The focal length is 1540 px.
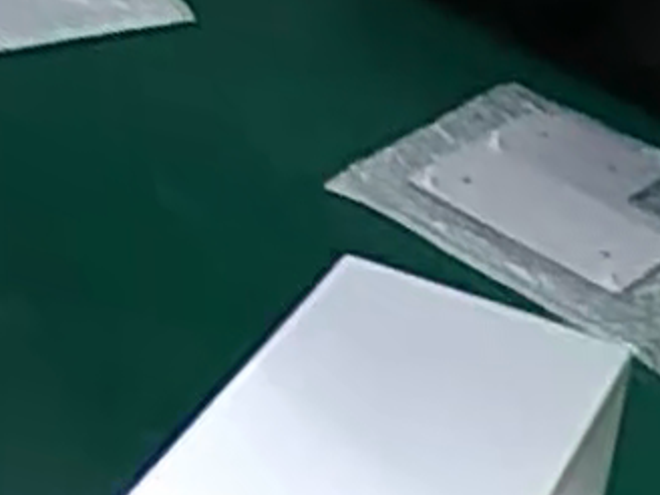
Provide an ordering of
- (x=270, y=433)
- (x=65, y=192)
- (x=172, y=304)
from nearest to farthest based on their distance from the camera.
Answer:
(x=270, y=433) → (x=172, y=304) → (x=65, y=192)

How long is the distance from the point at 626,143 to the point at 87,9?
0.322 metres

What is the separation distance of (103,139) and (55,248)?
0.284 feet

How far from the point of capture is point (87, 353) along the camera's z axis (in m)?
0.702

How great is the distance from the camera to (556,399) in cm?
47.2

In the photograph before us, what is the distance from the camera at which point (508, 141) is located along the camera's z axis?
0.810 metres

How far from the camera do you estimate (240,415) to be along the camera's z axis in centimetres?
49.5

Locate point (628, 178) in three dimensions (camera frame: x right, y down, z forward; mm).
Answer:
(154, -36, 789)

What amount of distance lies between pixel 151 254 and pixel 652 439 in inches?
9.37

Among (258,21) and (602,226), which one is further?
(258,21)

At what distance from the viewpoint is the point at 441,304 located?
1.648 ft

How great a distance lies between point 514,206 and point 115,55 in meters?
0.267

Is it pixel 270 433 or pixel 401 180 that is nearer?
pixel 270 433

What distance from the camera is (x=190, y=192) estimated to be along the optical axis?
77.6 cm

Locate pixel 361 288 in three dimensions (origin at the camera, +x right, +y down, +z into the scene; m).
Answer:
(0.010, 0.014, 0.508)

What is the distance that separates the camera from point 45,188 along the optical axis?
0.754m

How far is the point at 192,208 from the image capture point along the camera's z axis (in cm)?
77.6

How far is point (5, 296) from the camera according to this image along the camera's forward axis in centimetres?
74.3

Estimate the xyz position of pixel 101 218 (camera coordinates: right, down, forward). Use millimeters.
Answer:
(-108, -14, 735)

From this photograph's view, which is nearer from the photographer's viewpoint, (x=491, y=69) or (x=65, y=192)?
(x=65, y=192)

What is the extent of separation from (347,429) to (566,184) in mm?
327

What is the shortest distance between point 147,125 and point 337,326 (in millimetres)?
331

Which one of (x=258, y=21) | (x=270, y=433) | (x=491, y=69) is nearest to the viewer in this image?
(x=270, y=433)
